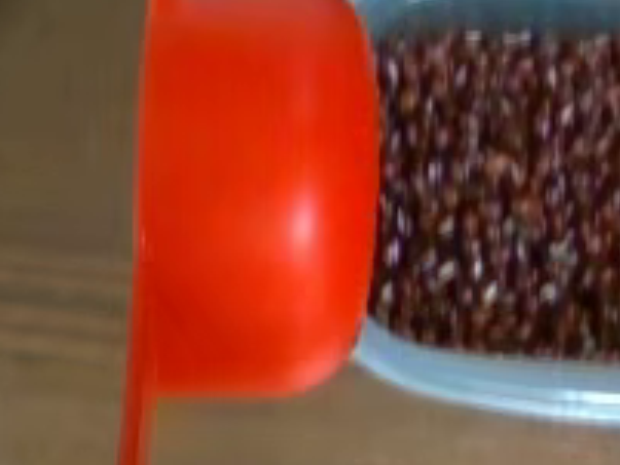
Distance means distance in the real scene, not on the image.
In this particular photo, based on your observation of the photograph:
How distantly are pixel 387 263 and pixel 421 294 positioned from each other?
0.039 feet

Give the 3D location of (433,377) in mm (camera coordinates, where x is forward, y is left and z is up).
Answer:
(251, -29, -35)

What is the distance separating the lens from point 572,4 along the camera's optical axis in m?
0.283

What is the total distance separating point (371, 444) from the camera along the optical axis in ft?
1.045

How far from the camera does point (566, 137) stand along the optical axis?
0.288 metres

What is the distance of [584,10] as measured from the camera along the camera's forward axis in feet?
0.937

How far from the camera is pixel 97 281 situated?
0.326 meters

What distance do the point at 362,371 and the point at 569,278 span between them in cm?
7.4

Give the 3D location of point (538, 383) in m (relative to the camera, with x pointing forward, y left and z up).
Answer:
(0.252, -0.053, -0.036)

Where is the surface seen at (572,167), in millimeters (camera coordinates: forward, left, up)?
(286, -70, 18)

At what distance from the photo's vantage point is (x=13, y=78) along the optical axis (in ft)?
1.110

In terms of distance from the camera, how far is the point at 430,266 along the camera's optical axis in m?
0.276

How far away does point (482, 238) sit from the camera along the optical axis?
0.278m

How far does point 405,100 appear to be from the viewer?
11.25 inches
